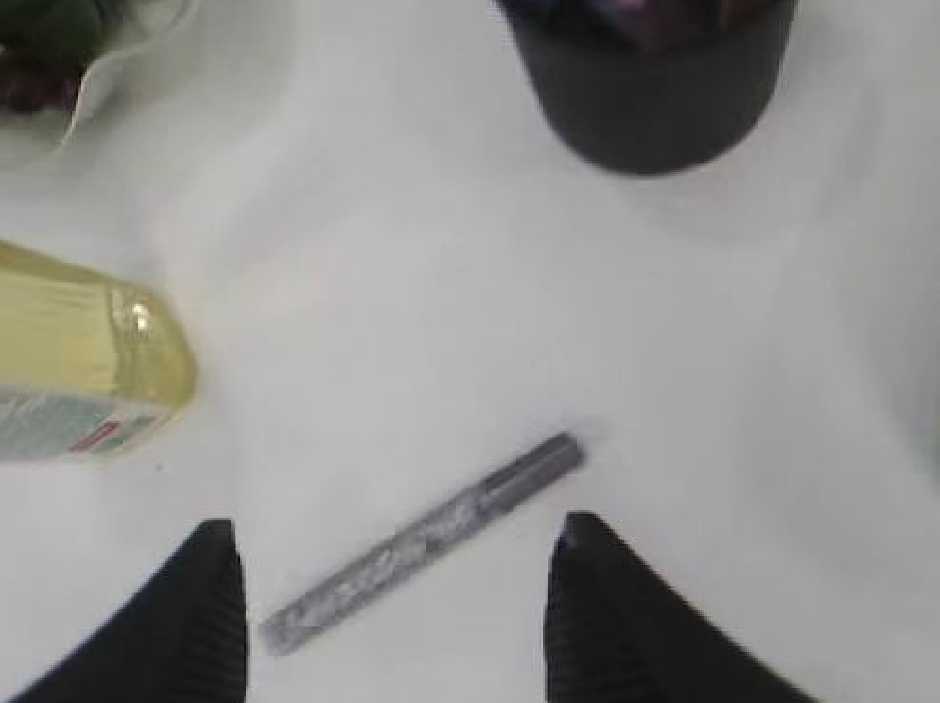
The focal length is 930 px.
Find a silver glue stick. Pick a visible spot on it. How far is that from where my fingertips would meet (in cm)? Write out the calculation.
Where the fingertips would meet: pixel (391, 543), depth ≈ 12.1 cm
Silver glue stick: pixel (426, 541), depth ≈ 30.6 cm
Ahead = object depth − fingertip depth = 30.6 − 12.1 = 18.5 cm
Right of the fingertips ≈ 1.0 cm
Down from the fingertips ≈ 3.8 cm
Straight-line distance = √(ahead² + right² + down²) = √(18.5² + 1.0² + 3.8²) = 18.9 cm
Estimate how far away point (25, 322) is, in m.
0.265
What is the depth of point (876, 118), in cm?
29.3
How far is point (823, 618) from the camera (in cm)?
28.1
